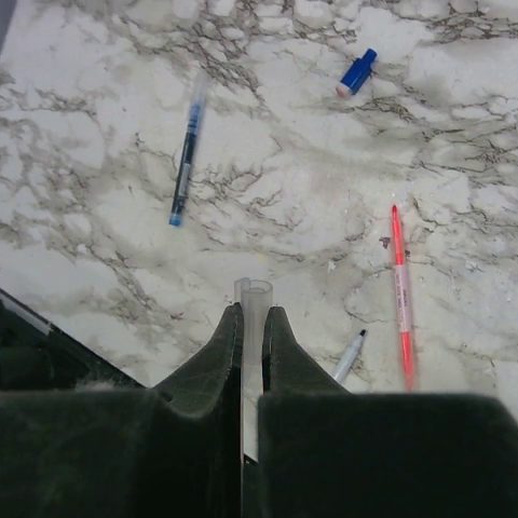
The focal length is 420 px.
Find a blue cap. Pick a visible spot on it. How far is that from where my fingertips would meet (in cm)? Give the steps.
Where the fingertips would meet: at (261, 317), depth ≈ 14.9 cm
Blue cap: at (359, 70), depth ≈ 32.4 cm
Ahead = object depth - fingertip depth = 32.4 - 14.9 = 17.5 cm
Right of the fingertips ≈ 6.9 cm
Down from the fingertips ≈ -16.7 cm
Distance = √(ahead² + right² + down²) = √(17.5² + 6.9² + (-16.7)²) = 25.2 cm
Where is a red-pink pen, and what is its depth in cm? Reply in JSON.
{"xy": [400, 269], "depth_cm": 30.8}
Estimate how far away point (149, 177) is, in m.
0.410
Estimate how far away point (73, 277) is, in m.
0.442
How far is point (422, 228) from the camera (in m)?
0.311
